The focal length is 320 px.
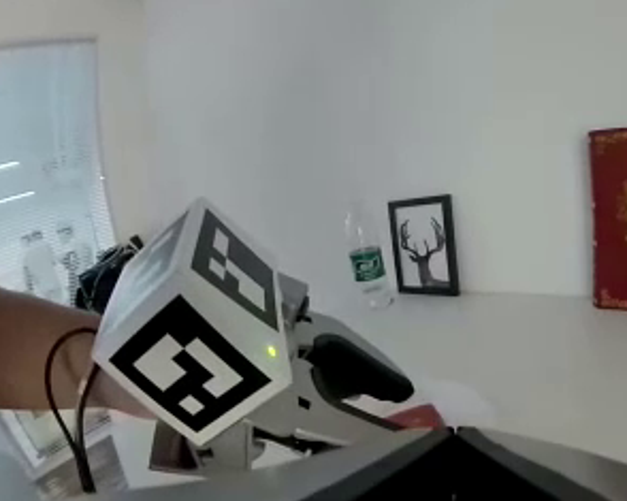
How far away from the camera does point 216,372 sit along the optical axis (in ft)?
0.441

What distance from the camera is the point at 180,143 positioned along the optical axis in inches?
63.83

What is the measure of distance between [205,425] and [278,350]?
49 millimetres

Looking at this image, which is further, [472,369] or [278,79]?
[278,79]

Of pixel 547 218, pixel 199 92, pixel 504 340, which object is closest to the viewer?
pixel 504 340

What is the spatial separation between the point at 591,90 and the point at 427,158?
1.038 feet

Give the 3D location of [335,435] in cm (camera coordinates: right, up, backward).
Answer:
(0.6, -10.3, -17.0)

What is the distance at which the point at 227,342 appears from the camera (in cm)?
13.0

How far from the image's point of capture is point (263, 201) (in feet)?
3.562

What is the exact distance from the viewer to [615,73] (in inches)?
11.34

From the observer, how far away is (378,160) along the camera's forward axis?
2.228 feet

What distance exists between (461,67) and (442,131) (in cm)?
12.0

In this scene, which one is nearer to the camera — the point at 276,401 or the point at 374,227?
the point at 276,401

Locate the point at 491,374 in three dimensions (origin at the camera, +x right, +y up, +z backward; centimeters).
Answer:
(18.9, -14.2, -30.6)

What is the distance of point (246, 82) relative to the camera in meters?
1.036

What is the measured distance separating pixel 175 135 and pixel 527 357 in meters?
1.774

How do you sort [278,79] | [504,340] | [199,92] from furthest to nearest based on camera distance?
[199,92], [278,79], [504,340]

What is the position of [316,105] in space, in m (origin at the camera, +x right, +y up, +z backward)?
(-0.009, 0.352, -0.795)

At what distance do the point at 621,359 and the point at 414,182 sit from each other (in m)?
0.486

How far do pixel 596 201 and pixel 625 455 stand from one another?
0.346m

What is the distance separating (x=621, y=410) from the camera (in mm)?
170

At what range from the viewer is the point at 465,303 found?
1.714ft
